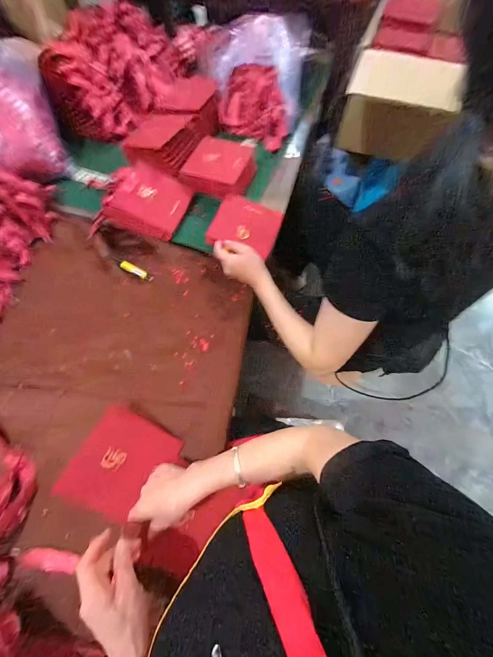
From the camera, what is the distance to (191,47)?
901 mm

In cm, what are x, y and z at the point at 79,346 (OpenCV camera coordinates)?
(-34.0, 3.6, 51.6)

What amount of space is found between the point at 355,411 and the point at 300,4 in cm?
126.9

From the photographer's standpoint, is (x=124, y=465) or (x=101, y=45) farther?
(x=101, y=45)

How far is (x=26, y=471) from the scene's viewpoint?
0.414 metres

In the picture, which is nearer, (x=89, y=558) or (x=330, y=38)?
(x=89, y=558)

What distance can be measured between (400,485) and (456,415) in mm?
1020

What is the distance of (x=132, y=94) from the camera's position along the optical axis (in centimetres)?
72.3

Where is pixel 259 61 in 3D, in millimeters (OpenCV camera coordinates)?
(35, -715, 677)

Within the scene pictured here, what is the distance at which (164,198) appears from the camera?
1.935 ft

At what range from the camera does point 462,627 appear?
0.509 ft

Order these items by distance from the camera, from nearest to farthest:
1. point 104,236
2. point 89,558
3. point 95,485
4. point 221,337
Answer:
1. point 89,558
2. point 95,485
3. point 221,337
4. point 104,236

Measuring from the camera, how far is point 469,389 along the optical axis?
984 millimetres

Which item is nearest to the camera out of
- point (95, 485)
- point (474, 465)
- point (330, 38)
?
point (95, 485)

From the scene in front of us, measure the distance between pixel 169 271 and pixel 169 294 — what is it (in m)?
0.056

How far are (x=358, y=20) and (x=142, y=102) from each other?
0.671 meters

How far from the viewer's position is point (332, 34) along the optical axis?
0.756 m

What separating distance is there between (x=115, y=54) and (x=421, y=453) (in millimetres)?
1555

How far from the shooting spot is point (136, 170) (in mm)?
570

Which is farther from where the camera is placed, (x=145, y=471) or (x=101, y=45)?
(x=101, y=45)

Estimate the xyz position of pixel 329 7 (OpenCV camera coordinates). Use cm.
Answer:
(23.5, -90.7, 71.6)

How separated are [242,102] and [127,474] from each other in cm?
93.7

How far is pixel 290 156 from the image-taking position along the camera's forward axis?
0.732 metres
